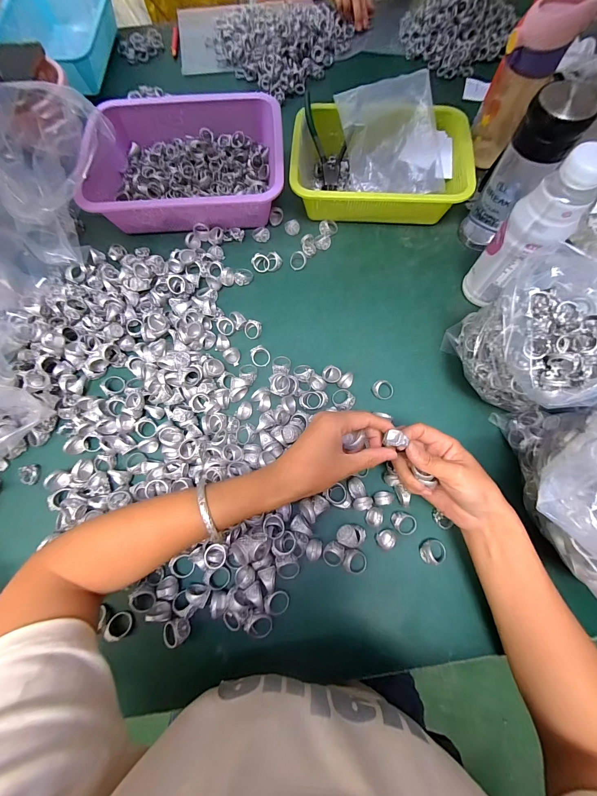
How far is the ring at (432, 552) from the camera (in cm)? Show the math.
Endpoints: (432, 538), (432, 565)
Real size ≈ 3.1 cm
Apparent size = 565 - 538 = 27 px
Focal length ≈ 310 px
Distance = focal length × real size / apparent size = 310 × 3.1 / 27 = 35.6 cm
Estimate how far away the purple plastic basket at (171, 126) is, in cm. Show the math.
Endpoints: (75, 196), (283, 187)
Real size ≈ 33.5 cm
Apparent size = √((283 - 75)² + (196 - 187)²) = 208 px
Distance = focal length × real size / apparent size = 310 × 33.5 / 208 = 49.9 cm
